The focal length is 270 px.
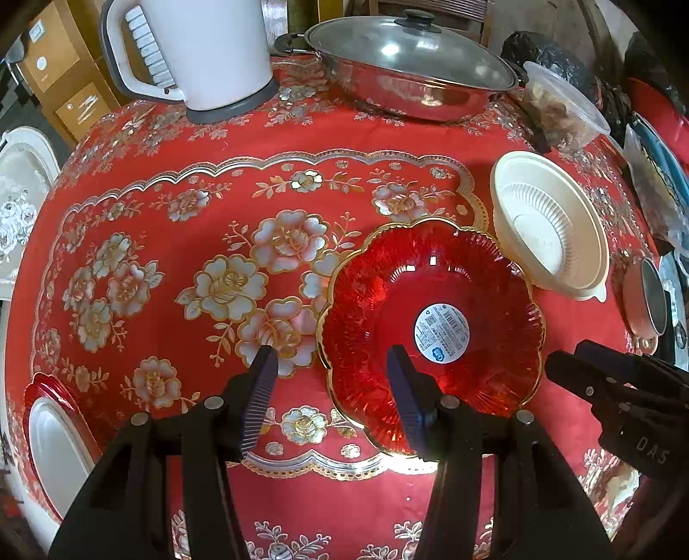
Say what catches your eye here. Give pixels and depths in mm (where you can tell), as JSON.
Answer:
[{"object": "red floral tablecloth", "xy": [181, 147], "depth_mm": 260}, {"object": "red scalloped glass plate", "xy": [431, 319]}]

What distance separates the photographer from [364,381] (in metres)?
0.157

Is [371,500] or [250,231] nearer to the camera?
[371,500]

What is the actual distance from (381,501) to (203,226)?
0.869ft

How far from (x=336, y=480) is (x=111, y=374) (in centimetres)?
21.3

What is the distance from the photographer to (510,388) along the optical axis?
14.6cm

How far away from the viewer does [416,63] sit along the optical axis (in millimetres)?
275

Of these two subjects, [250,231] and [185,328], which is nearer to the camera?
[185,328]

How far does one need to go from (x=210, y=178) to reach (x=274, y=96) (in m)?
0.159

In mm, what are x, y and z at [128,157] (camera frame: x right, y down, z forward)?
(-293, -180, 269)

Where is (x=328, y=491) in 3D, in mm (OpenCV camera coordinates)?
(-2, 144, 142)

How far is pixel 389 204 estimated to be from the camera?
21.6 centimetres

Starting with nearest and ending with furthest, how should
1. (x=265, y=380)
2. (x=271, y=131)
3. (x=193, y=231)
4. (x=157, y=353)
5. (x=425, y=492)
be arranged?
1. (x=265, y=380)
2. (x=425, y=492)
3. (x=157, y=353)
4. (x=193, y=231)
5. (x=271, y=131)

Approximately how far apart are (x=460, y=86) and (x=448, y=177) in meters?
0.094

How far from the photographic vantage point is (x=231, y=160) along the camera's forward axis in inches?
9.58

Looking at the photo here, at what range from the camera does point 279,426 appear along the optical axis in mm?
160

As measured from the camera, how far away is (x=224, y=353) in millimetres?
178

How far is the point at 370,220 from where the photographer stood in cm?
21.1
